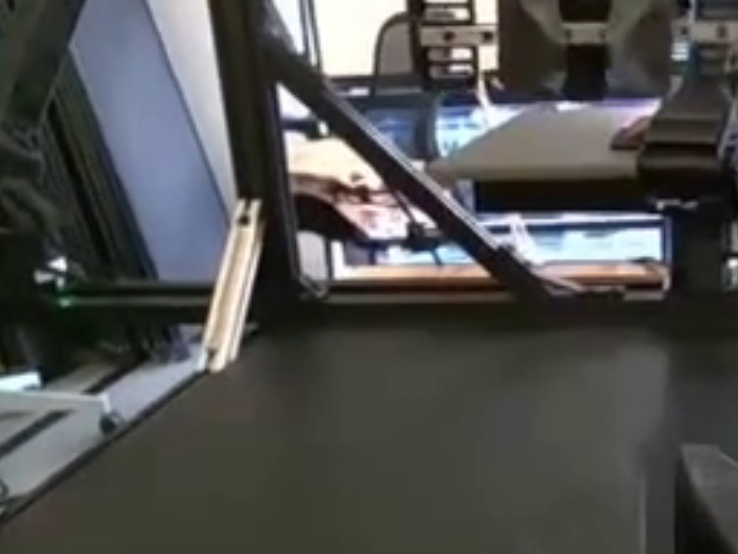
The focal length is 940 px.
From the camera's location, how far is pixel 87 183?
316.4cm

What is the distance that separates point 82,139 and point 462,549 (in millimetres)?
2860

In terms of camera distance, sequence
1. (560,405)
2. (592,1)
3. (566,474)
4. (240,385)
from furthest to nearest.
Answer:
(240,385) → (560,405) → (566,474) → (592,1)

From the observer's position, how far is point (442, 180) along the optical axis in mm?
1223

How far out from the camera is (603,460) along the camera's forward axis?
51.7 cm

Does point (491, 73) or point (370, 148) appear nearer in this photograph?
point (491, 73)

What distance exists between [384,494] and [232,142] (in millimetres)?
396

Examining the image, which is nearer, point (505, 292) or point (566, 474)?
point (566, 474)

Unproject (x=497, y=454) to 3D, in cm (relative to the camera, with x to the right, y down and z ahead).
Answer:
(7.5, 10.3, 54.2)

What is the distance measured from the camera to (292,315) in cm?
83.7

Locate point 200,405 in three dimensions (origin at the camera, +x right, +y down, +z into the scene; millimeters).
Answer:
(-110, 89, 685)

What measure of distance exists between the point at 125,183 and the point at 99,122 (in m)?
0.198

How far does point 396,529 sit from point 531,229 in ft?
2.561

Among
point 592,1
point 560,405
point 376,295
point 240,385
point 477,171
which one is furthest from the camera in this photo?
point 477,171

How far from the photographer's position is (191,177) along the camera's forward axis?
3572 millimetres

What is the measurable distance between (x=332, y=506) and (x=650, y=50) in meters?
0.289

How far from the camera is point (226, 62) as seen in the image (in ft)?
2.641

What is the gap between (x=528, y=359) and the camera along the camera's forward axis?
0.687 metres

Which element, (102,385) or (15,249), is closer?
(15,249)

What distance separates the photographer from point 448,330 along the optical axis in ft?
2.520

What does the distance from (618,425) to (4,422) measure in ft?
8.961

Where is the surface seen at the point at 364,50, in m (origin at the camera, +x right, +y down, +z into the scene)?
(0.005, -0.809, 3.507)

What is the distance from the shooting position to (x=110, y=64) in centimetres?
325.8
